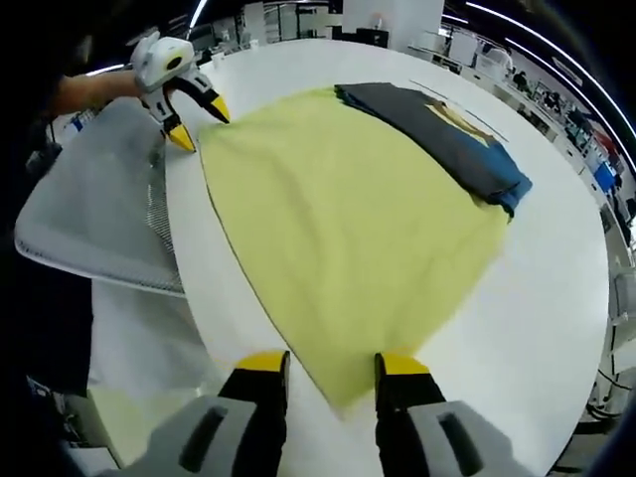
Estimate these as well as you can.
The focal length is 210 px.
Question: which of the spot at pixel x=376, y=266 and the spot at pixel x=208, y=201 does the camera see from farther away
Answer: The spot at pixel x=208, y=201.

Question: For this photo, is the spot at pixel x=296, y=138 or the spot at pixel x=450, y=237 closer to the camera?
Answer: The spot at pixel x=450, y=237.

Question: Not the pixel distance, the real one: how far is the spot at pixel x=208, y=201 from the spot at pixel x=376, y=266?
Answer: 16.4 centimetres.

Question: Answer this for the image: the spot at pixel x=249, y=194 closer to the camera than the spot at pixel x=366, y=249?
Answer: No.

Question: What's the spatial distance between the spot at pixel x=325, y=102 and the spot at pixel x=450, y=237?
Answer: 26.3 centimetres.

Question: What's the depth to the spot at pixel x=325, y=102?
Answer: 25.8 centimetres.

